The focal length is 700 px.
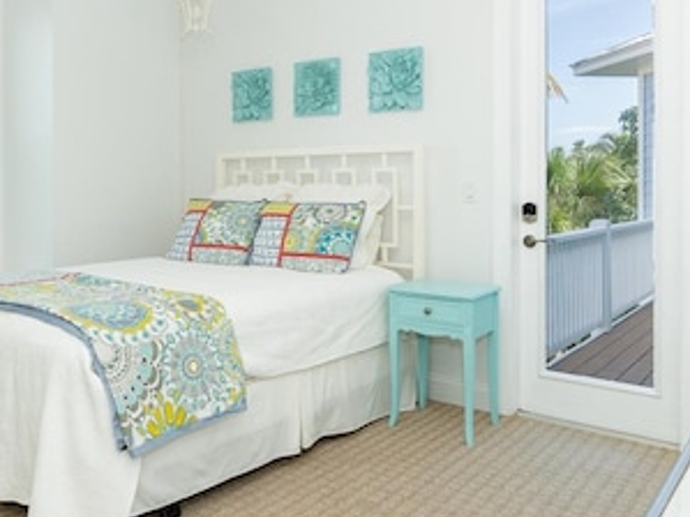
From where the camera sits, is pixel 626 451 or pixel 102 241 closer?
pixel 626 451

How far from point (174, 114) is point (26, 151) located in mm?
1021

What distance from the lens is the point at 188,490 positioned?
2450mm

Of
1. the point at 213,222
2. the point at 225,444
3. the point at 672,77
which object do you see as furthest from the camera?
the point at 213,222

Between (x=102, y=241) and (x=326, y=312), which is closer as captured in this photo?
(x=326, y=312)

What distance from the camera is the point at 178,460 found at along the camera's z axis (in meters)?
2.40

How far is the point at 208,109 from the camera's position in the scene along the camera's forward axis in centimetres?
448

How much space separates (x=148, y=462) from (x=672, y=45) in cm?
264

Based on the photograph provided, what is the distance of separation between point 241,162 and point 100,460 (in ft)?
8.13

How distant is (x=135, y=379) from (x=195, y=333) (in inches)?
11.4

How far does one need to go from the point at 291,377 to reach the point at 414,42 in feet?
6.02

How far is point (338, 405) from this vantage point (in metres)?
3.17

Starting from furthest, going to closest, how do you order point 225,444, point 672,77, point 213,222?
point 213,222 → point 672,77 → point 225,444

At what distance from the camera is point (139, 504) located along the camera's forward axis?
228 cm

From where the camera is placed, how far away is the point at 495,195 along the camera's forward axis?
3.43 m

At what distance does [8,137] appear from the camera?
4.06 metres

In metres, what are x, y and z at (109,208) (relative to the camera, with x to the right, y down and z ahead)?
(-1.46, -0.31, 4.21)

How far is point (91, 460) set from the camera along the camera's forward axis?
211 centimetres

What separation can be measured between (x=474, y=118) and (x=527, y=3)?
23.6 inches

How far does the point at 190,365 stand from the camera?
2.33 meters

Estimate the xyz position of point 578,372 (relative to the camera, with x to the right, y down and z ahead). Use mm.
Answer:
(1061, 513, 3456)

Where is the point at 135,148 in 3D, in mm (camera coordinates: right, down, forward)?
(-1348, -703, 4344)

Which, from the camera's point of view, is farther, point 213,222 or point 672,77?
point 213,222
